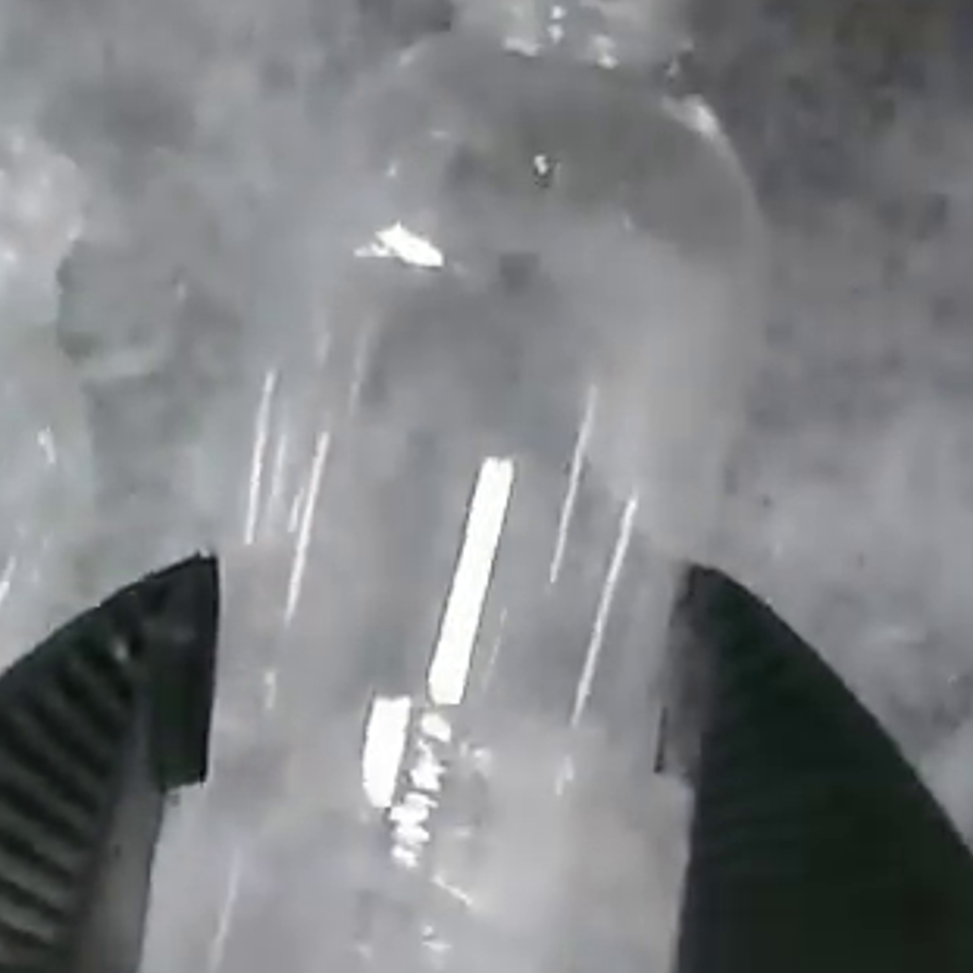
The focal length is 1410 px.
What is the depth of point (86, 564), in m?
0.156
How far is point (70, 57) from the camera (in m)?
0.137
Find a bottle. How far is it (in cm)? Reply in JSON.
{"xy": [499, 411], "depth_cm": 14.6}
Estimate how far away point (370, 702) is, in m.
0.158
